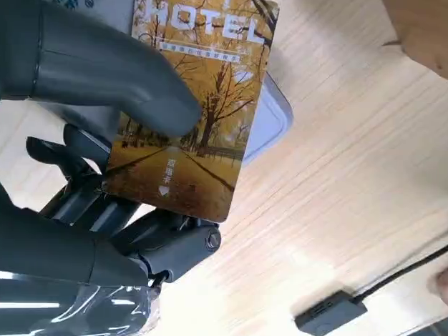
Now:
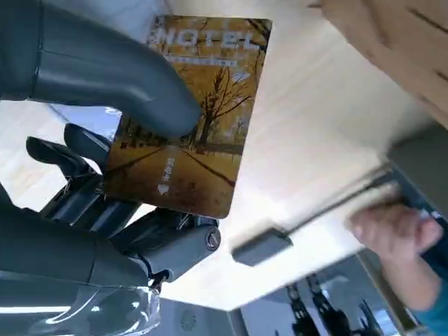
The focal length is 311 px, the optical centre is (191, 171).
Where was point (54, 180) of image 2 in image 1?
hidden
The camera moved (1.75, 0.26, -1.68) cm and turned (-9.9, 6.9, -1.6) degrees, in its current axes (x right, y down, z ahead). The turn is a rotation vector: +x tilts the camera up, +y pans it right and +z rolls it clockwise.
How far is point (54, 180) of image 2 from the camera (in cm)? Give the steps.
Same point in image 1: hidden, so can't triangulate
Depth by eye ≈ 21.9 cm
